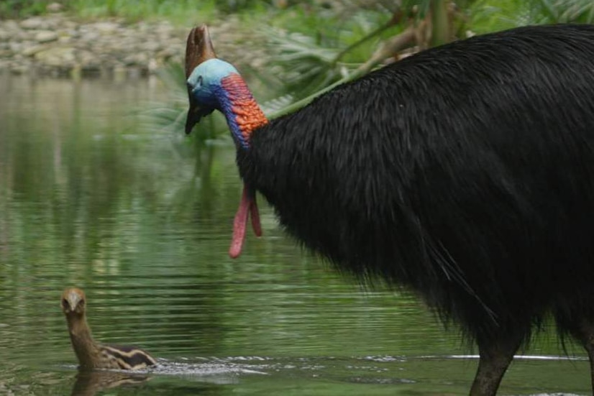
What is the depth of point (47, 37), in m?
27.92
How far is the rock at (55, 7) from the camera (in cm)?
2943.8
